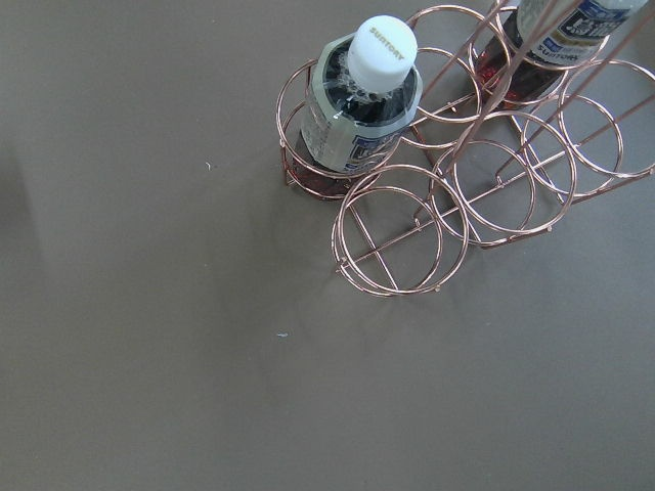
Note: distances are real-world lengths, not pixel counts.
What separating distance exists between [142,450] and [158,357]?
0.247 feet

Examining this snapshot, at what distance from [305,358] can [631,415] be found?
0.294 m

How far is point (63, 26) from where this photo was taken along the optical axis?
0.430m

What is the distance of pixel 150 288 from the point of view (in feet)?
1.331

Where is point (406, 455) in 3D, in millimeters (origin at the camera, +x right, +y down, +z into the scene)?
(67, 176, 403)

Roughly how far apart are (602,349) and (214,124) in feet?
1.322

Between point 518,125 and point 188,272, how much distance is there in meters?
0.330

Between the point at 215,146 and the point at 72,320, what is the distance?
0.191 m

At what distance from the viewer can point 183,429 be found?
1.289 feet

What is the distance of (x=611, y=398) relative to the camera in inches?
16.57

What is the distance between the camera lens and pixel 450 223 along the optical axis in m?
0.431

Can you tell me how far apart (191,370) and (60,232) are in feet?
0.535

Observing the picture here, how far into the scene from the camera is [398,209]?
0.430 metres

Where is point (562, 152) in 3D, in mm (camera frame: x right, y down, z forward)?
(220, -90, 447)

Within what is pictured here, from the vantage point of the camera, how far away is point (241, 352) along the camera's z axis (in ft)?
1.327

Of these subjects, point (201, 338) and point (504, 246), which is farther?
point (504, 246)

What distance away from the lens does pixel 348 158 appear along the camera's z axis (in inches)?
11.40

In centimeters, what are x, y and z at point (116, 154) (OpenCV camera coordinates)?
(-18.6, -8.2, 41.8)

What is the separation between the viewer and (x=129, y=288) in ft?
1.327

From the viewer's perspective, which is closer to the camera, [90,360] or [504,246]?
[90,360]

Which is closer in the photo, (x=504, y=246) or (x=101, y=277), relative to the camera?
(x=101, y=277)
